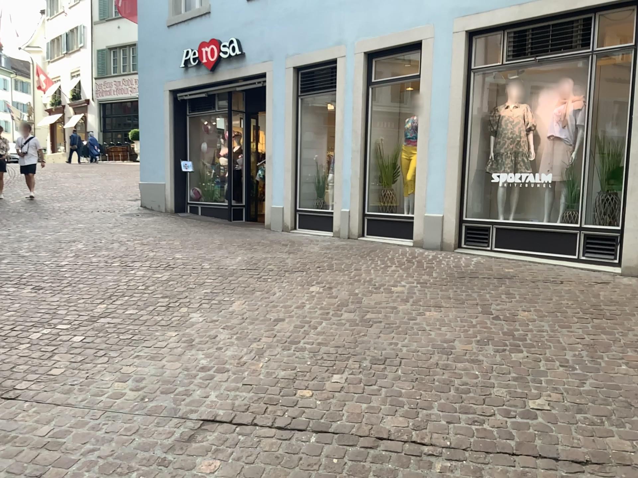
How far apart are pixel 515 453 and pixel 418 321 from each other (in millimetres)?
1720

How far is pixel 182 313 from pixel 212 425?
184cm

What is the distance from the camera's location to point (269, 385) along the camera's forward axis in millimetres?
3156

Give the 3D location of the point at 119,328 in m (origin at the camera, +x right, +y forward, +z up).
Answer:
(-1.52, 4.17, -0.70)

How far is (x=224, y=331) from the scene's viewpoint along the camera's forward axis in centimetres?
405

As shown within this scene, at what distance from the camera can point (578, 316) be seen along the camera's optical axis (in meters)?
4.12

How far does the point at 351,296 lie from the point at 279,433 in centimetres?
226

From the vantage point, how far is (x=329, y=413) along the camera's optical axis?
283cm

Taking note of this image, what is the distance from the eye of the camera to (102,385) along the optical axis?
10.6 ft

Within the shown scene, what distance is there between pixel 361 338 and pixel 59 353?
7.01ft

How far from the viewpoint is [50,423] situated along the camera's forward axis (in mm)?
2850

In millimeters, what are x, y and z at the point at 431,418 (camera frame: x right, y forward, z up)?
(607, 2754, -926)

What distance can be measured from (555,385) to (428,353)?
0.80 m

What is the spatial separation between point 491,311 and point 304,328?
1.52 meters

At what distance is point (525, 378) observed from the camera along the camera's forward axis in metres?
3.14

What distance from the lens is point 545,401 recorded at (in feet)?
9.47

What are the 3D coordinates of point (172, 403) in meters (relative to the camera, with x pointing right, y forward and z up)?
(-0.80, 3.00, -0.92)

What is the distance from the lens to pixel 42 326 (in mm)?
4316
